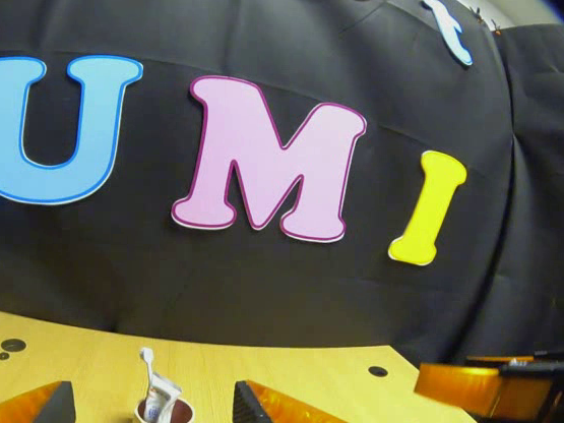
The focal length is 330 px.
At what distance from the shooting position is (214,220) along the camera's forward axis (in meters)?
0.57

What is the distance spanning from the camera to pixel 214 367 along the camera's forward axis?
1.900 feet

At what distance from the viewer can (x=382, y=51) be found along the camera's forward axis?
0.67 m

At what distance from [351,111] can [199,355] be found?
655 millimetres

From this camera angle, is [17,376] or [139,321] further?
[139,321]

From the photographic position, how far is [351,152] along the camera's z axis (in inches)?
25.80

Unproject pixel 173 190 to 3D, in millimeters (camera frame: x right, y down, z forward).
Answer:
(-187, -43, 543)

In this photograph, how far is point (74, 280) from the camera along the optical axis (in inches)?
20.35

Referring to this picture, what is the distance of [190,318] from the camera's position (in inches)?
24.17

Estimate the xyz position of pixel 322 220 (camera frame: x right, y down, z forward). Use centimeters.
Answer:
(8.3, 1.8, 65.4)

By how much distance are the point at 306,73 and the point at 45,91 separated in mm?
495

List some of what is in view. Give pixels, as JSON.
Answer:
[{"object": "toothbrush", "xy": [148, 365]}]

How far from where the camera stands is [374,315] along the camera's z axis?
2.553 ft

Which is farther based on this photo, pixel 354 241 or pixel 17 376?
pixel 354 241

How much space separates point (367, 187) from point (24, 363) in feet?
2.54

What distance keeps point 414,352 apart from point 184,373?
715 mm

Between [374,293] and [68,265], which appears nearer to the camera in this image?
[68,265]

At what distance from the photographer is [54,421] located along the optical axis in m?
0.08
